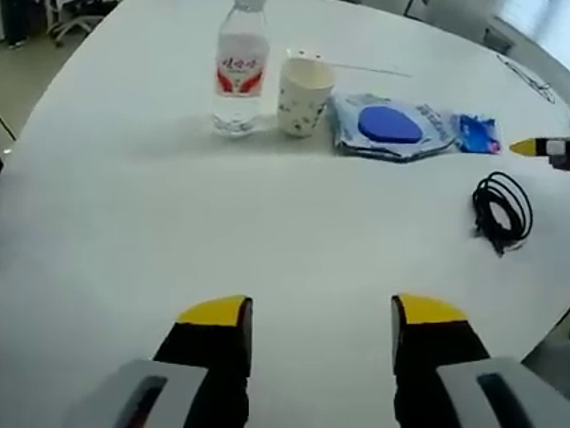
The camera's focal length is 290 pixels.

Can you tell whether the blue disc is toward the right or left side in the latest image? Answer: right
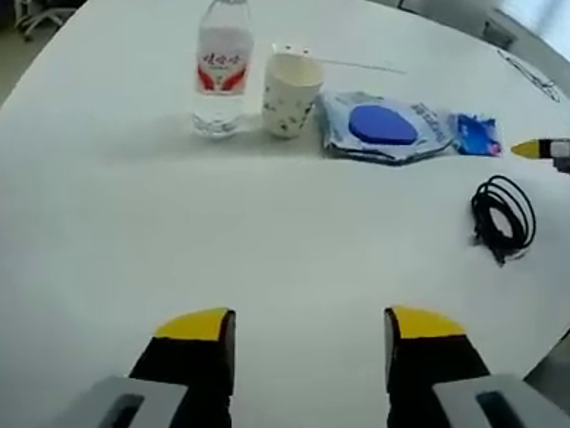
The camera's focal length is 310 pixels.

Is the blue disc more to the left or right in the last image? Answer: right
